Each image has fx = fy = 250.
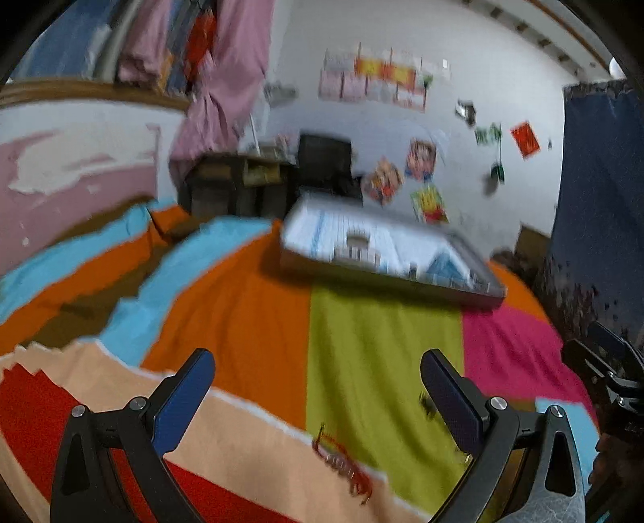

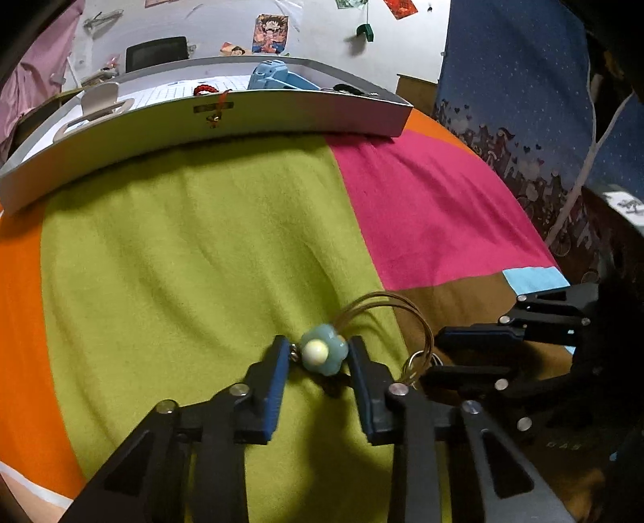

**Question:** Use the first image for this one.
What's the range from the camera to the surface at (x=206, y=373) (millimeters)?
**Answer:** 96 mm

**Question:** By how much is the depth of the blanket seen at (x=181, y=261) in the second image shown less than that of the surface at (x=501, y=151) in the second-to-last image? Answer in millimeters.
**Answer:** 1498 mm

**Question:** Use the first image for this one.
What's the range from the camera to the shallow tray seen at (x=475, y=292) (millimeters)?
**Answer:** 293 mm

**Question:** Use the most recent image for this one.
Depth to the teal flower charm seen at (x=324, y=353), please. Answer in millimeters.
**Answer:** 104 mm

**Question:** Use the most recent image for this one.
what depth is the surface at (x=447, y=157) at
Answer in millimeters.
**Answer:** 219 mm

